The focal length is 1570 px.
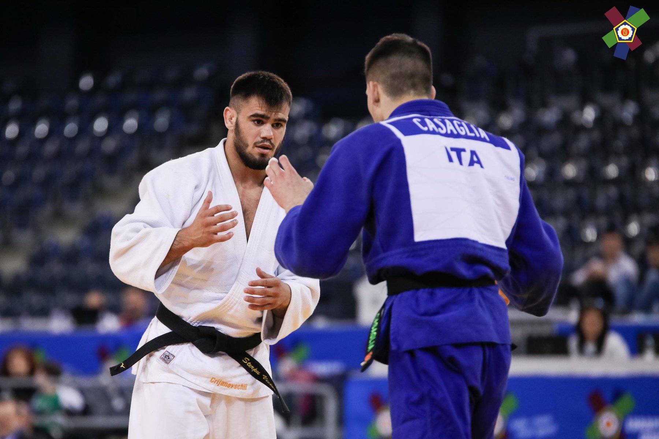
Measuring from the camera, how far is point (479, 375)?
4.87 m

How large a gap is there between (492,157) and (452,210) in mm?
376

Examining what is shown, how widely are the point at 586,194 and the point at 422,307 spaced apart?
18.6m

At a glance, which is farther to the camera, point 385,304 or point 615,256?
point 615,256

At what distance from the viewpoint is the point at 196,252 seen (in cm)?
621

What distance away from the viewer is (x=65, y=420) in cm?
1296

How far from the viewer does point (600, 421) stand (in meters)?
10.8

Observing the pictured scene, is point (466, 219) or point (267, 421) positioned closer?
point (466, 219)

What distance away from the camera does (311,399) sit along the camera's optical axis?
13.3 meters

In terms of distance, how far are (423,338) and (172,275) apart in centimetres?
155

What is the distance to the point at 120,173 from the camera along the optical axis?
32.0 metres

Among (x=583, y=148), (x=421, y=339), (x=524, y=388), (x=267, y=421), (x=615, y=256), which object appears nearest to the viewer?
(x=421, y=339)

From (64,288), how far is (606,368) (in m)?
16.0

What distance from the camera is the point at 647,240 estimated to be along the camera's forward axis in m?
20.2

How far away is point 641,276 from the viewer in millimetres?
19391

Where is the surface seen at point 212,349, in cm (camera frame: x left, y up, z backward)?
(45, -51, -608)

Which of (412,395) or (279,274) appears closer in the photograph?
(412,395)

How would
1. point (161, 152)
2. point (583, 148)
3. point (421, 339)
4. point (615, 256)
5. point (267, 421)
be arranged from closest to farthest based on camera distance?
1. point (421, 339)
2. point (267, 421)
3. point (615, 256)
4. point (583, 148)
5. point (161, 152)

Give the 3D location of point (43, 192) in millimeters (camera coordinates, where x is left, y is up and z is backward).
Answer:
(5793, 552, -31703)

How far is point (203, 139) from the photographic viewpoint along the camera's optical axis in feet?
110

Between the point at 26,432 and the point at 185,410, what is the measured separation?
19.6 feet

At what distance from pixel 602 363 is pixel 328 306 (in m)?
8.08

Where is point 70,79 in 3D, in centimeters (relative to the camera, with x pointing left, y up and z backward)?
(638, 344, -3859)
